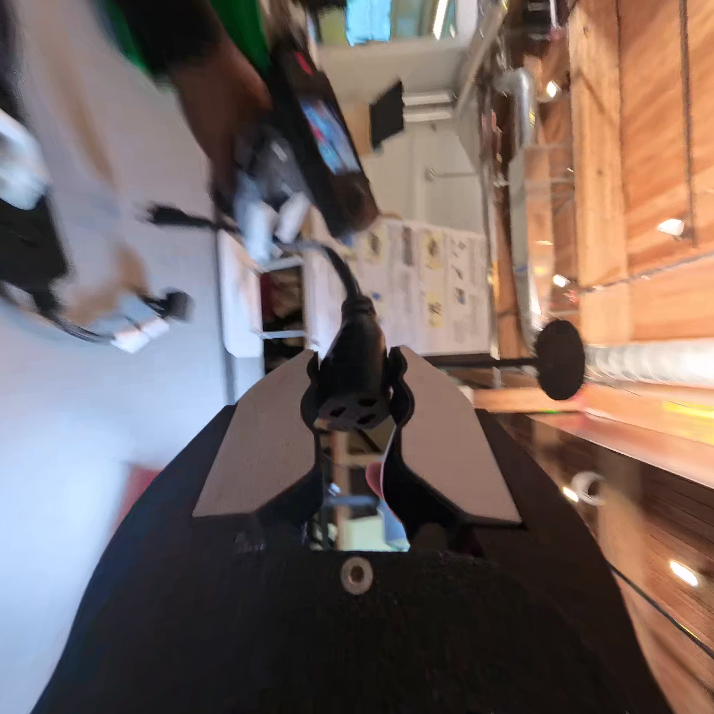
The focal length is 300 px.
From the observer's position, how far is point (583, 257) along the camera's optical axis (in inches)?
111.37

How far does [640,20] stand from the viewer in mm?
2609

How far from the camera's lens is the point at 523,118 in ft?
10.475

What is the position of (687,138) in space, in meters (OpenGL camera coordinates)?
(2.422, 1.597, -2.193)

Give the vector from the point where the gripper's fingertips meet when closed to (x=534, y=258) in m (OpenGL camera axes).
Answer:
(1.812, 0.993, -2.906)

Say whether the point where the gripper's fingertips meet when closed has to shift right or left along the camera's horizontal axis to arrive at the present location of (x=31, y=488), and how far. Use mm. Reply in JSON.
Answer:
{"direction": "left", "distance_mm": 243}

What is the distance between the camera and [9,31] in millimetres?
192

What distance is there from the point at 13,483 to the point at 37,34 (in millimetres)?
356

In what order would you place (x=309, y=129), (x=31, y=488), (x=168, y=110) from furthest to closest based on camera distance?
(x=168, y=110), (x=31, y=488), (x=309, y=129)

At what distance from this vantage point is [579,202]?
2879 mm

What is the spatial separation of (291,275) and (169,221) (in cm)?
196.2

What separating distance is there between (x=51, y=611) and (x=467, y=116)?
6.287 m

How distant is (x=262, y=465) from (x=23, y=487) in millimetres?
276

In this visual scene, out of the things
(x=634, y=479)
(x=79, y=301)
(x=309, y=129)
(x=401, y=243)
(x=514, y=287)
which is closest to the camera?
(x=309, y=129)

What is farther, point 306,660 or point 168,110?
point 168,110

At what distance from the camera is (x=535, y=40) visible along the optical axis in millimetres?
3586

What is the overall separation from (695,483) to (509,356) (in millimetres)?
2488

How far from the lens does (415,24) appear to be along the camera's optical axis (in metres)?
4.545

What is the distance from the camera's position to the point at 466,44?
13.092 feet

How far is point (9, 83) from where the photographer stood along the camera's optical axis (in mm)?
170

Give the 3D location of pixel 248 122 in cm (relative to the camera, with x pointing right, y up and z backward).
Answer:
(-8.0, 17.4, -22.3)

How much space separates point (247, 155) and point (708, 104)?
3.562 metres

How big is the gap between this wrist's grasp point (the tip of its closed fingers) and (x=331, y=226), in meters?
0.119

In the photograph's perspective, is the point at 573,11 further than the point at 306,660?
Yes

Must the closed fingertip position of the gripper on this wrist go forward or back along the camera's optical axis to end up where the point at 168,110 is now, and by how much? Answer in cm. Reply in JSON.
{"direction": "forward", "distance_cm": 26.5}

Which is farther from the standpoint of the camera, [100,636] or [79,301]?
[79,301]

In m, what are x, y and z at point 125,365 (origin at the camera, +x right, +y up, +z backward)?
(-0.245, -0.009, -0.317)
